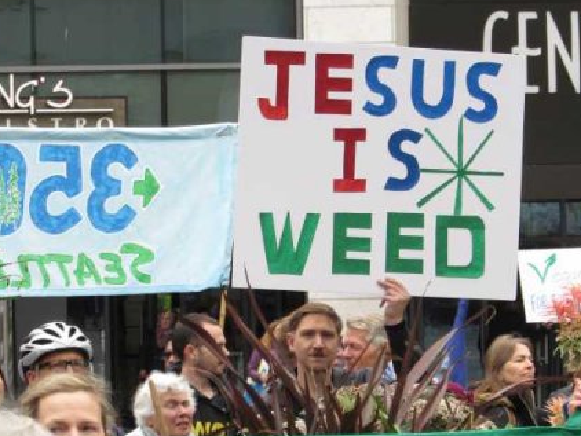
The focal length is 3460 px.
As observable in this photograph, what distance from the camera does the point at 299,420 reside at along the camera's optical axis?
30.3 ft

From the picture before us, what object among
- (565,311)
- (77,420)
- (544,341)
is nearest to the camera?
(77,420)

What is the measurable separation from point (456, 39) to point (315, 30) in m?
1.38

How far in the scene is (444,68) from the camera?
39.0 ft

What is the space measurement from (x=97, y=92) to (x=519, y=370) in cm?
1706

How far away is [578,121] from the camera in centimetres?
3356

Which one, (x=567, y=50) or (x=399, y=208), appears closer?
(x=399, y=208)

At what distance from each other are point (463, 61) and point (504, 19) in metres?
21.8

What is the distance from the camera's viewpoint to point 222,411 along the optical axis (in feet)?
44.6

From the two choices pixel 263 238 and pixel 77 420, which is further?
pixel 263 238

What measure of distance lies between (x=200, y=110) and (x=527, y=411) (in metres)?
20.3

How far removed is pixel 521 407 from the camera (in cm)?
1389

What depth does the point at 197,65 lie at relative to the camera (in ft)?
111

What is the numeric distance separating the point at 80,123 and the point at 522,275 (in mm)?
10082

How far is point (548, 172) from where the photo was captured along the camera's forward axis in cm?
3324

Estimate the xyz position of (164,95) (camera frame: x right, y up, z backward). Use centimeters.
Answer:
(-123, 120, -3374)

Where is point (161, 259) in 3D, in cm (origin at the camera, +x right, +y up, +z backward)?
(-69, -22, -1861)

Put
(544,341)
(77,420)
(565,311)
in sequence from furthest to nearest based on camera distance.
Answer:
(544,341), (565,311), (77,420)

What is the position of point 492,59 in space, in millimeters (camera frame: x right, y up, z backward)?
(696, 546, -11916)

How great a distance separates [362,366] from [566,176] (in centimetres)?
1880

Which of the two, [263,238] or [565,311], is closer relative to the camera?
[263,238]

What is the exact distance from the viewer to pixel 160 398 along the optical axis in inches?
482

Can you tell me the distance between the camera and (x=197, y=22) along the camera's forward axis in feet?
111
